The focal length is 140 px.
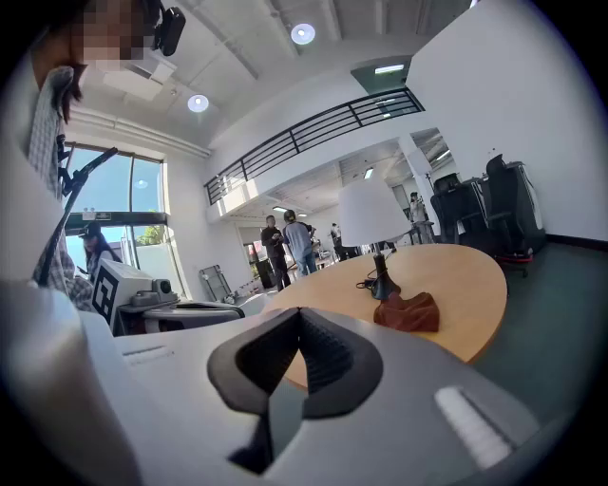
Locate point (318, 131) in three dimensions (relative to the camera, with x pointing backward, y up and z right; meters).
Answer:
(-2.564, 2.255, 0.347)

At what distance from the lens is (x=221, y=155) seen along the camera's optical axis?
337.0 cm

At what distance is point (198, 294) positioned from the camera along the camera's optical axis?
9.029ft

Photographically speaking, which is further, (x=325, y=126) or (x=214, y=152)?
(x=214, y=152)

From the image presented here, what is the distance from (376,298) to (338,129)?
10.483 ft

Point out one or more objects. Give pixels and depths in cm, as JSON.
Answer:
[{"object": "lamp", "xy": [372, 214], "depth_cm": 32.7}]

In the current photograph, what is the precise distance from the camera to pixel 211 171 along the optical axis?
3565 millimetres

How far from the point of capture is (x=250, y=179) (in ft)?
9.95

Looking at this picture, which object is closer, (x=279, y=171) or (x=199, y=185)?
(x=279, y=171)

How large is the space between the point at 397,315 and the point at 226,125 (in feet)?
15.98

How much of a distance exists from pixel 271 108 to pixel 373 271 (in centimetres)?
416.3

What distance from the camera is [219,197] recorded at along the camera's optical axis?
141.37 inches

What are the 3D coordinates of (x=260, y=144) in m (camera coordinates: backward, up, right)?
(-2.928, 2.217, -0.969)

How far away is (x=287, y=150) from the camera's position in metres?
2.81

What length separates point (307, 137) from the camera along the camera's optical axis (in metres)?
2.65

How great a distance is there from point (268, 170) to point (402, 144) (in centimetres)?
272.5

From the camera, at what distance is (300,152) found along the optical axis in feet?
8.78

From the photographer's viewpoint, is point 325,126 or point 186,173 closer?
point 325,126
